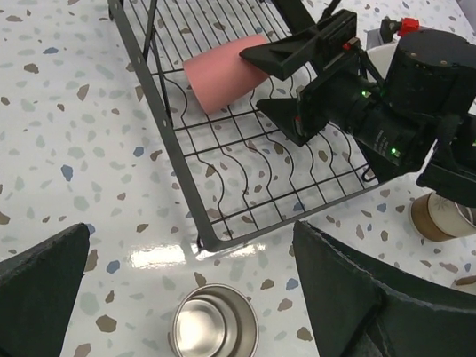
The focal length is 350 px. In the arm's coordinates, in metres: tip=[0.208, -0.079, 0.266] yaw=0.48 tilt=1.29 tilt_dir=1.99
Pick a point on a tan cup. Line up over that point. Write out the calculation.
Tan cup: pixel (439, 219)
Spot straight below the gripper: (146, 290)
Offset right in the image ≈ 0.375 m
Offset up in the image ≈ 0.092 m
Image right, in the arm's axes = (cos(yaw), sin(yaw)) = (cos(0.48), sin(0.48)) = (0.887, 0.462)
Image up, in the arm's axes = (-sin(yaw), cos(yaw)) = (-0.462, 0.887)
Move = offset right · image right + offset up · image up = 0.375 · (0.887, 0.462) + 0.092 · (-0.462, 0.887) = (0.290, 0.255) m
Goal = tip + move = (0.208, -0.079) + (0.290, 0.255) = (0.498, 0.176) m
Distance to move = √(0.290² + 0.255²) = 0.386 m
Lined up already (within 0.02 m)? 0.386 ≥ 0.02, so no
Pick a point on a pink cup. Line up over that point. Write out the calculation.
Pink cup: pixel (221, 77)
Spot straight below the gripper: (146, 290)
Offset right in the image ≈ 0.066 m
Offset up in the image ≈ 0.239 m
Image right, in the arm's axes = (cos(yaw), sin(yaw)) = (cos(0.48), sin(0.48)) = (0.887, 0.462)
Image up, in the arm's axes = (-sin(yaw), cos(yaw)) = (-0.462, 0.887)
Move = offset right · image right + offset up · image up = 0.066 · (0.887, 0.462) + 0.239 · (-0.462, 0.887) = (-0.052, 0.242) m
Goal = tip + move = (0.208, -0.079) + (-0.052, 0.242) = (0.156, 0.163) m
Distance to move = √((-0.052)² + 0.242²) = 0.248 m
Lined up already (within 0.02 m)? 0.248 ≥ 0.02, so no
